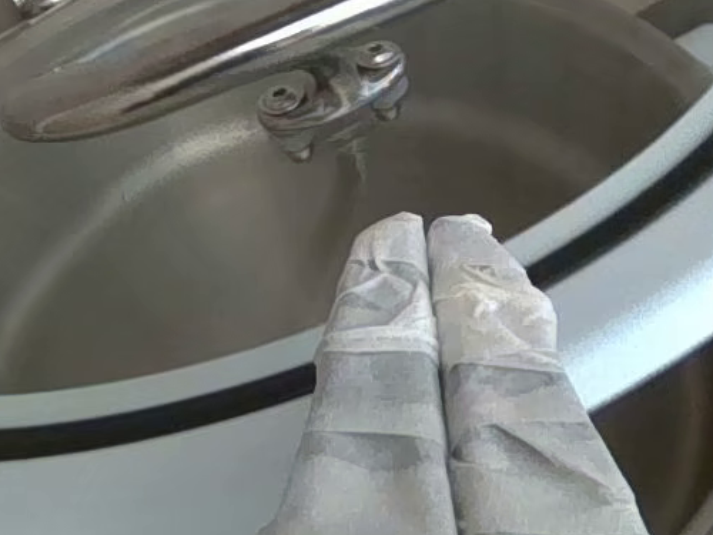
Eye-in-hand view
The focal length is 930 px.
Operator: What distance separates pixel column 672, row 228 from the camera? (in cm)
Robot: 15.5 centimetres
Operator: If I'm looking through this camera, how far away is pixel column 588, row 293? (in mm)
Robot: 148 millimetres
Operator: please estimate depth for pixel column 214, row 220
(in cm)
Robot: 44.3 centimetres
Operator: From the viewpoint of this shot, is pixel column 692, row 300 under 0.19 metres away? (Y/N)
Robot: Y
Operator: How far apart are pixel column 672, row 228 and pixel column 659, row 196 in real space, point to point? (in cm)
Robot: 1.1 centimetres
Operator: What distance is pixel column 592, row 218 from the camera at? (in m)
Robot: 0.164 metres
